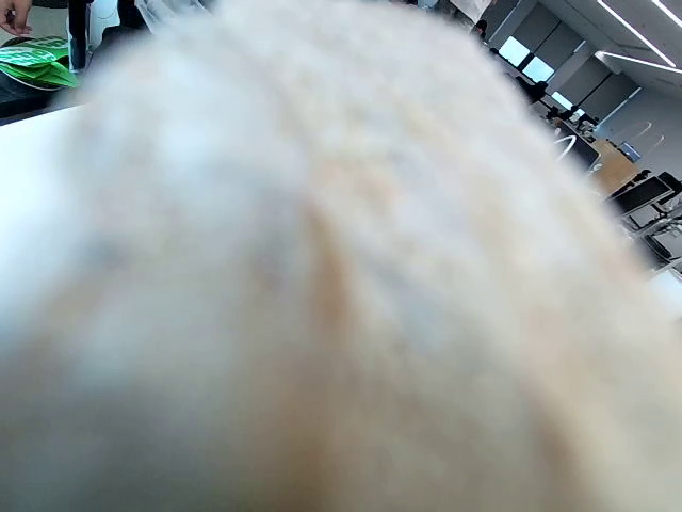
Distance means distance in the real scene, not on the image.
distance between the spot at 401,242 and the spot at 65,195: 0.09 metres
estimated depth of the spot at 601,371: 0.08 metres
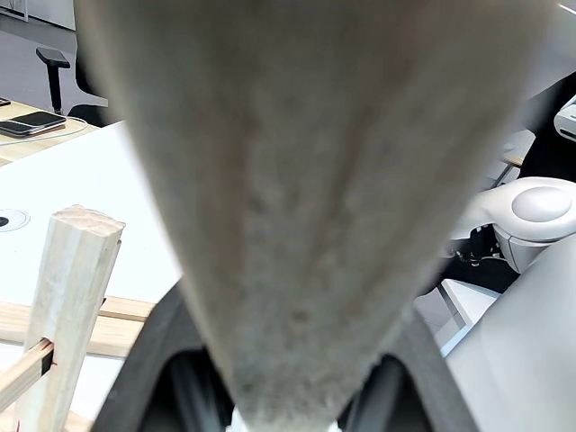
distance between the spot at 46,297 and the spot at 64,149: 0.65 metres
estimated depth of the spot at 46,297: 0.17 metres
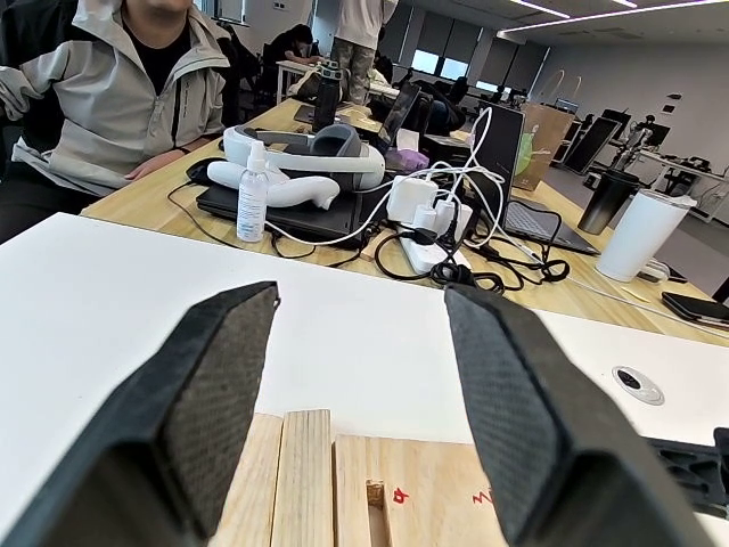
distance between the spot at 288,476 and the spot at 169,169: 0.71 metres
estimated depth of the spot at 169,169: 0.72 metres
